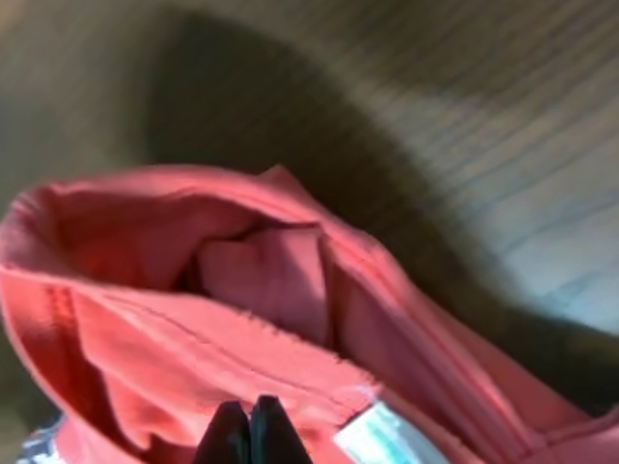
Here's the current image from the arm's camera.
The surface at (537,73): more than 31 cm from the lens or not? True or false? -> false
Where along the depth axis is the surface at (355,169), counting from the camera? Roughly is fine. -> Roughly 18 cm from the viewpoint.
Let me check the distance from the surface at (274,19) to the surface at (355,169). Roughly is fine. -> Around 5 cm, point to point.
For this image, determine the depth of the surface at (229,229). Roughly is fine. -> About 15 cm from the camera.
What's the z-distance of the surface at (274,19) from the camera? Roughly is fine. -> I'd say 18 cm.
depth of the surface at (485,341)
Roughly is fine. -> About 18 cm.
